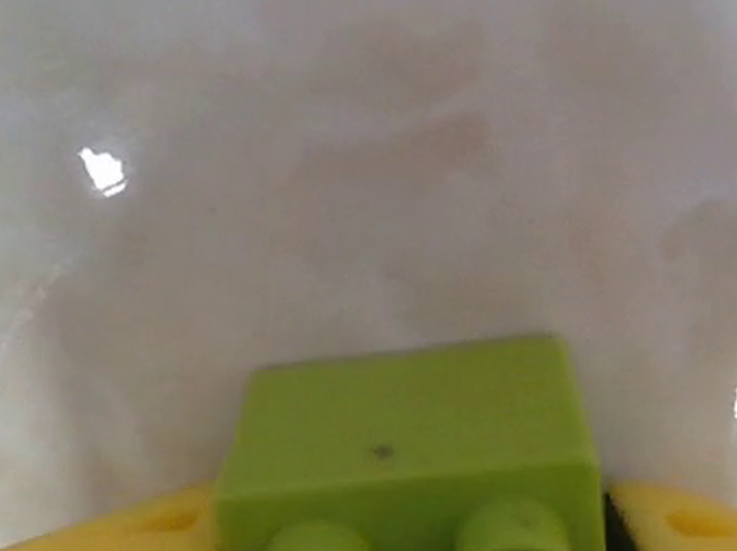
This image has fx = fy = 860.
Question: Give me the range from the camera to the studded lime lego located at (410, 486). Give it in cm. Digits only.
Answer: 7.2

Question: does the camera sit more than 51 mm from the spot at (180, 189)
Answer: Yep

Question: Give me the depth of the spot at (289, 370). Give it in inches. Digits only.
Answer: 3.5

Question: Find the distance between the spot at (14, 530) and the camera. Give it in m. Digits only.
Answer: 0.100

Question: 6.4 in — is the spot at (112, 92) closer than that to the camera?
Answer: Yep

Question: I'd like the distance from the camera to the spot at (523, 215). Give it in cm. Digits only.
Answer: 8.0

